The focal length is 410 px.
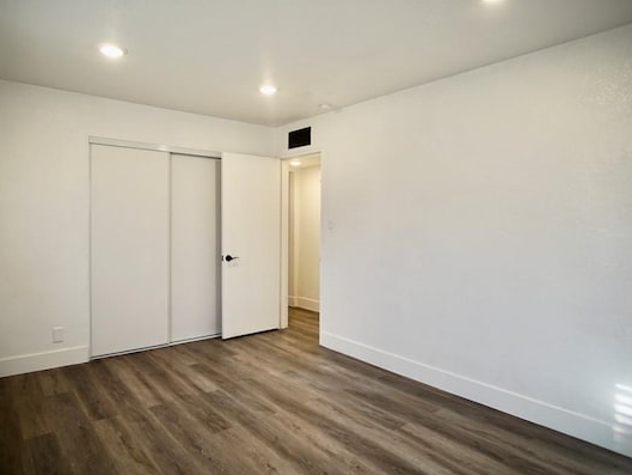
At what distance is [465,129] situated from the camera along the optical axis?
3187 mm

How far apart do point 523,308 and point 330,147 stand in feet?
7.90

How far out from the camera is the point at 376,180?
3.84 m

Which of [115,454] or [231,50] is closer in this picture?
[115,454]

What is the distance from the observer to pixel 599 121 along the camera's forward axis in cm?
256

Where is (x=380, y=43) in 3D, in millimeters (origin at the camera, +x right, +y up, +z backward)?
(418, 1264, -2664)

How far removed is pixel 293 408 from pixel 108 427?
124cm

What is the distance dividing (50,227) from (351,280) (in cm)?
285

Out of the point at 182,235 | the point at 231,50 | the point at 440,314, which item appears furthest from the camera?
the point at 182,235

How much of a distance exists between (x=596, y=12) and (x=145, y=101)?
3621 mm

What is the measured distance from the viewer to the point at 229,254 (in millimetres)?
4592

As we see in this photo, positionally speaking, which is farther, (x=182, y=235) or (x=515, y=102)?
(x=182, y=235)

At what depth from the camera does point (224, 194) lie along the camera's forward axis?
4.54 meters

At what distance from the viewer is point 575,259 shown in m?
2.66

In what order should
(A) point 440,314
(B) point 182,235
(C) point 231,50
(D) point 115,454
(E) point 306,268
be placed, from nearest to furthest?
1. (D) point 115,454
2. (C) point 231,50
3. (A) point 440,314
4. (B) point 182,235
5. (E) point 306,268

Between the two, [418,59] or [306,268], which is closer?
[418,59]

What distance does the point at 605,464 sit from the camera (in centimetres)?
238

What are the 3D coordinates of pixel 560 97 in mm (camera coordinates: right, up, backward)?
(1588, 909, -2707)

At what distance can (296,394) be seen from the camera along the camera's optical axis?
10.5ft

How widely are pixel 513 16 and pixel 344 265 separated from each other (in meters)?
2.55

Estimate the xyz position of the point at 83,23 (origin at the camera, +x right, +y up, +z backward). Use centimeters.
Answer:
(-138, 127, -234)

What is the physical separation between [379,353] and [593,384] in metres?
1.69

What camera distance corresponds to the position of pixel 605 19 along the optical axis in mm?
2385
